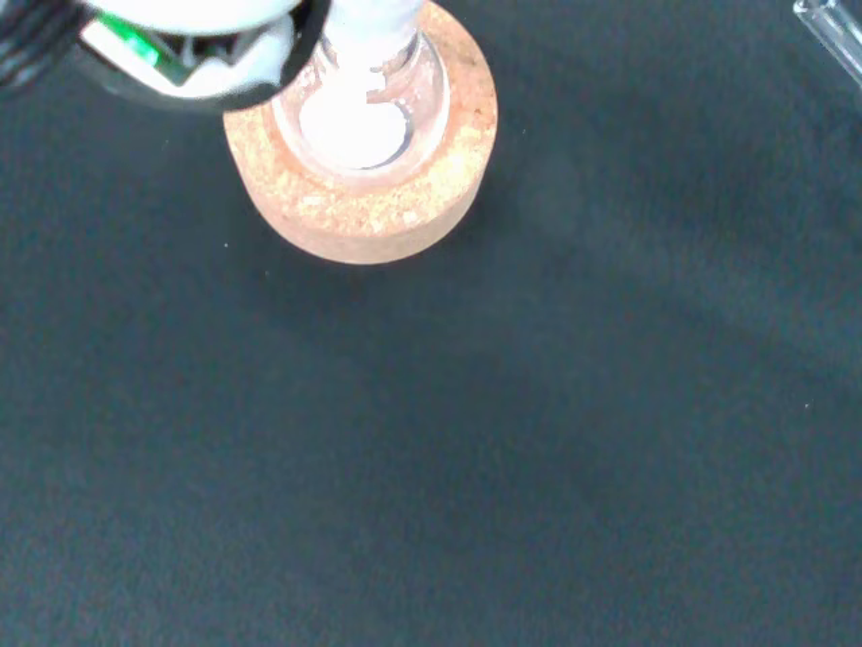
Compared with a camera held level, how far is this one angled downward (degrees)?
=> 76
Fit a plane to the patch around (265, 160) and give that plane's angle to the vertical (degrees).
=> 79
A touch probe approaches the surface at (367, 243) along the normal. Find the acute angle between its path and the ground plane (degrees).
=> 2
